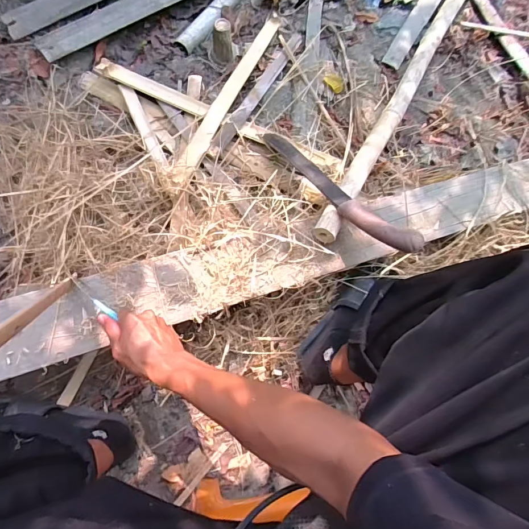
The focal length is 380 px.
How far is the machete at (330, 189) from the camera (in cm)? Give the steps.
Edges: (261, 138), (420, 250)
True span ≈ 34.0 cm
Span in pixels = √((420 - 261)² + (250 - 138)²) = 194 px
Distance = focal length × true span / span in pixels = 380 × 34.0 / 194 = 66.6 cm
